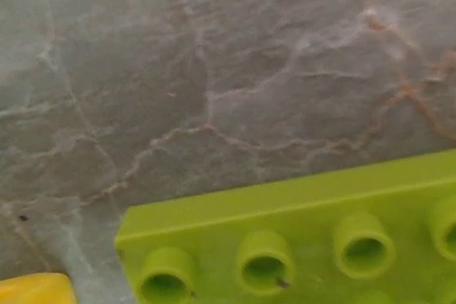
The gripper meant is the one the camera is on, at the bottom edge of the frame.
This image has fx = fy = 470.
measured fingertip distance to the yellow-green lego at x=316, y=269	0.6 inches
